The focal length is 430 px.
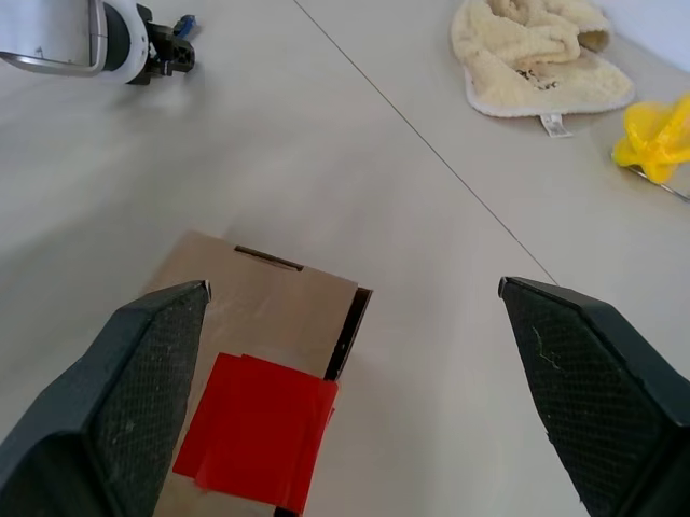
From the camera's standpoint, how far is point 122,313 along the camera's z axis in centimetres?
7.5

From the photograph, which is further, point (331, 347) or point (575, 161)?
point (575, 161)

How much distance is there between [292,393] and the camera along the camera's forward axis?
15.4 centimetres

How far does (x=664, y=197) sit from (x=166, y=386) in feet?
1.377

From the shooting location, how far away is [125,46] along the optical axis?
0.958 feet

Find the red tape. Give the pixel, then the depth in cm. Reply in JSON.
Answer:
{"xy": [258, 431], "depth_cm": 14.4}

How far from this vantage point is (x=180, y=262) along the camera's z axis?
0.643ft

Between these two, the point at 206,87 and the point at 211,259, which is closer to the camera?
the point at 211,259

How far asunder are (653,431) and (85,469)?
0.076 meters

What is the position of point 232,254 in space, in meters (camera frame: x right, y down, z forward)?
(-0.051, -0.001, 0.202)

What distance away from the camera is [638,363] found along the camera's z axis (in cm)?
6.2

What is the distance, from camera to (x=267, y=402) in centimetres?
15.1

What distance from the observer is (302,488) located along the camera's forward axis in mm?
134

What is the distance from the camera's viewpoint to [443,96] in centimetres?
43.4

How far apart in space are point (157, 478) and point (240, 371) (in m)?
0.085

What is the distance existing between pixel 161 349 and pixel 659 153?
40.5cm

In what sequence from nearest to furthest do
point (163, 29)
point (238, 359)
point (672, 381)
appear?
point (672, 381) < point (238, 359) < point (163, 29)

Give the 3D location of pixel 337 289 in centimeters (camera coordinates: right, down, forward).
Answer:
(-0.1, 1.5, 19.3)
